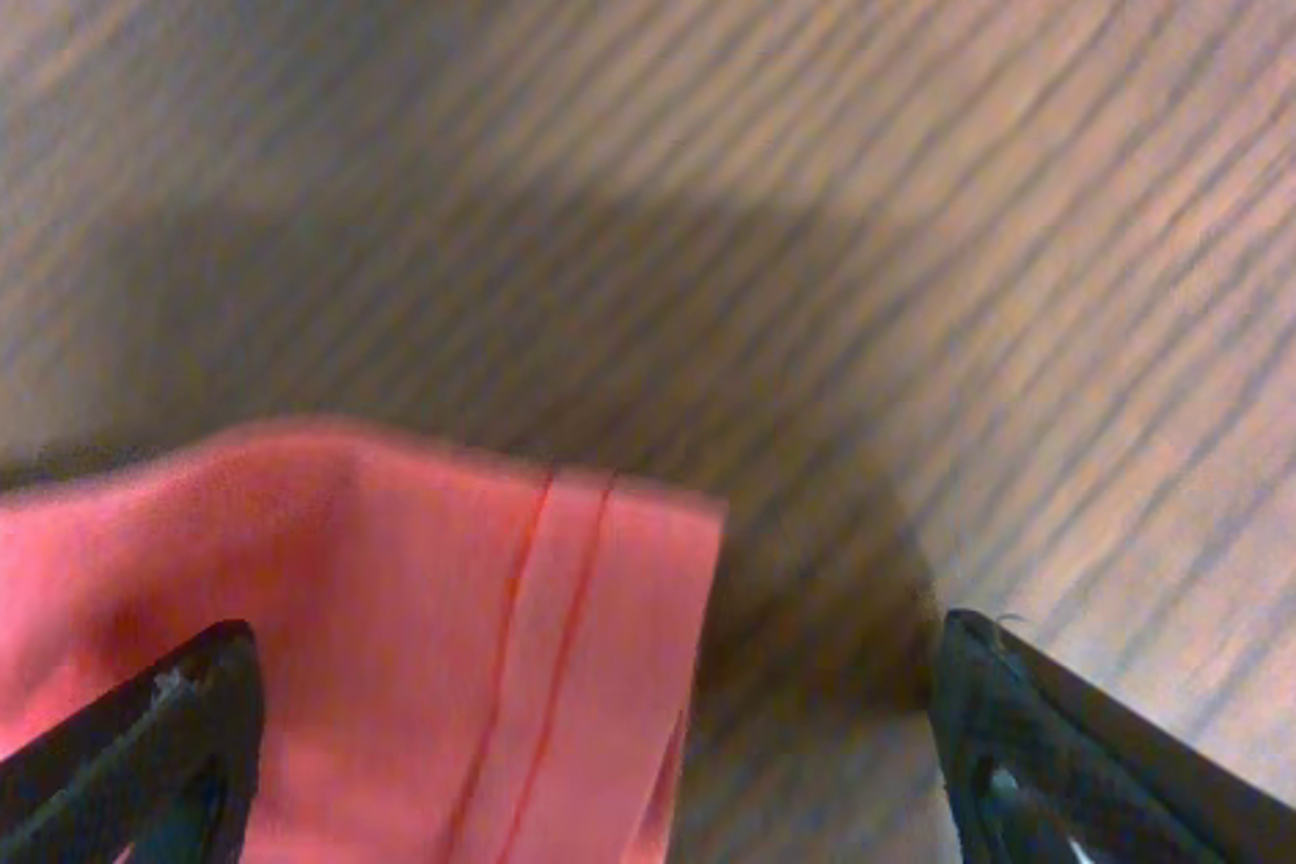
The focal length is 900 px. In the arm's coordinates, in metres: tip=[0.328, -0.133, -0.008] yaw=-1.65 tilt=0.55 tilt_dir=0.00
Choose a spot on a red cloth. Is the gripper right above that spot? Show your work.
Red cloth: pixel (466, 590)
Going straight down, the gripper lands at: (587, 689)
Gap right in the picture ≈ -0.014 m
Gap up in the picture ≈ 0.010 m
Picture right, in the arm's axes = (cos(yaw), sin(yaw)) = (cos(-1.65), sin(-1.65)) = (-0.079, -0.997)
Picture up, in the arm's axes = (-sin(yaw), cos(yaw)) = (0.997, -0.079)
Move = gap right × picture right + gap up × picture up = -0.014 × (-0.079, -0.997) + 0.010 × (0.997, -0.079) = (0.011, 0.013) m
New position = tip + move = (0.328, -0.133) + (0.011, 0.013) = (0.339, -0.120) m
Distance to move = √(0.011² + 0.013²) = 0.017 m
Lined up (within 0.02 m)? 0.017 < 0.02, so yes
